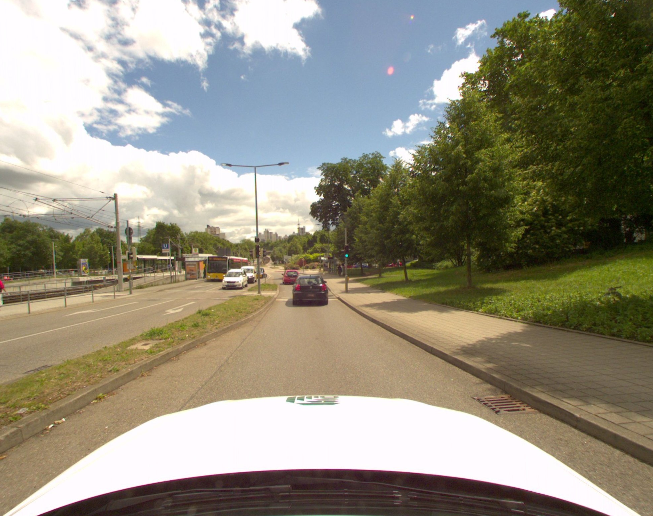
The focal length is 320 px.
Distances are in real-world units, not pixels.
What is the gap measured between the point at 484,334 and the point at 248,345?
5.15 meters

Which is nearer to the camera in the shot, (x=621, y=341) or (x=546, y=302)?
(x=621, y=341)

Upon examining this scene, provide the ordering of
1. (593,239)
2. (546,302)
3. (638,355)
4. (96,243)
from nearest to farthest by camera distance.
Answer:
1. (638,355)
2. (546,302)
3. (593,239)
4. (96,243)

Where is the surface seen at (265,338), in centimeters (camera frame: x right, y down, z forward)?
(-153, 195, 777)

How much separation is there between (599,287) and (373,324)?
7.84 m

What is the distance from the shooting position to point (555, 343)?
20.1 feet

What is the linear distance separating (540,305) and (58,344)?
1211cm

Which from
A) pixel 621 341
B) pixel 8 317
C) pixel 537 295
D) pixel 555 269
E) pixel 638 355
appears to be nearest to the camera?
pixel 638 355

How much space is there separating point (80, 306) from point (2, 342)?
817cm

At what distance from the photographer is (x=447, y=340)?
21.9 feet

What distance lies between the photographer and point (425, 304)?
12970mm

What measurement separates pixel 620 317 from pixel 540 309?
6.22 ft

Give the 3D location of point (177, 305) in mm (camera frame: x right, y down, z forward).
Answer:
(-7239, 2287, 15051)

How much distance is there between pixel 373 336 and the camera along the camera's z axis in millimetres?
7821

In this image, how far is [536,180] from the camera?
8121mm

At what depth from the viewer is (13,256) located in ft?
119

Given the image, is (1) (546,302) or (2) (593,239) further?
(2) (593,239)

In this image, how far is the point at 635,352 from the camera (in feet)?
17.6

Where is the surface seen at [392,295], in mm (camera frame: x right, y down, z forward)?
(3500, 2037, 17779)

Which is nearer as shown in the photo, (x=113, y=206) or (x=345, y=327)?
(x=345, y=327)

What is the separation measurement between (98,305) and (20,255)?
33963mm

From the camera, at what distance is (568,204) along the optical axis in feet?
28.3

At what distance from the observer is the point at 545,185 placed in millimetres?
8250
